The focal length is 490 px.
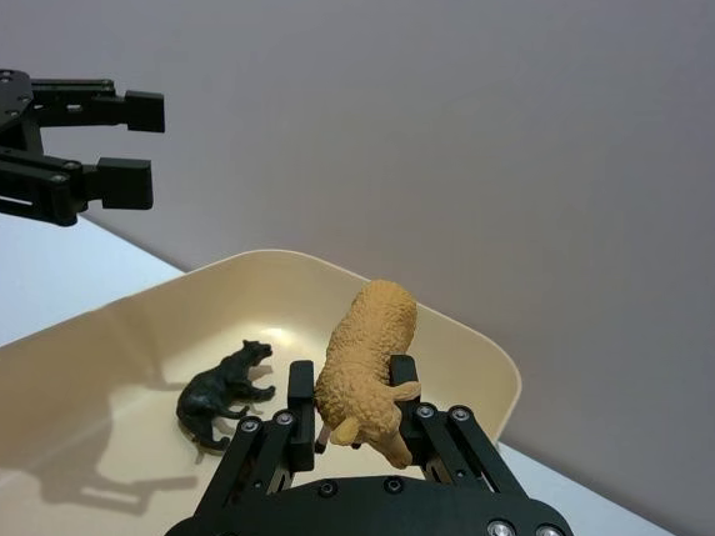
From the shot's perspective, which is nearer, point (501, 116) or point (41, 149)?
point (41, 149)

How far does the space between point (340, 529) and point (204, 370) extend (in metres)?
0.313

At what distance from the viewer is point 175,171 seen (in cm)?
48.0

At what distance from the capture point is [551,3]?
274 mm

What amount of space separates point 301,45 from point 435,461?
318mm

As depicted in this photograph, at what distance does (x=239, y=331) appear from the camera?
1.415 feet

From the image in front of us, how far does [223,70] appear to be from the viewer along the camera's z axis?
40.5cm

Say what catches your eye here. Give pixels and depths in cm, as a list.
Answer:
- tan sheep toy (366,360): 16.8 cm

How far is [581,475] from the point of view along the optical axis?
372 mm

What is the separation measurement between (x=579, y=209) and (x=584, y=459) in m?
0.193

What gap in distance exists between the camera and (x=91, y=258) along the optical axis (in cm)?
50.5

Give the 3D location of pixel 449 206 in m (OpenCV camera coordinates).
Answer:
(0.065, -0.043, 0.351)

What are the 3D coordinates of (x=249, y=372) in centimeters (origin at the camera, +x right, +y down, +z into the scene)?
(-8.8, 8.6, 39.8)

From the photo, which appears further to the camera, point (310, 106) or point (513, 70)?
point (310, 106)

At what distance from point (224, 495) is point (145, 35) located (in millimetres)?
438

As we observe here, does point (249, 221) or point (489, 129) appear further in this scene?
point (249, 221)

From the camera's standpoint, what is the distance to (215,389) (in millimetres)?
341

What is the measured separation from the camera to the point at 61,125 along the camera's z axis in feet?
0.771
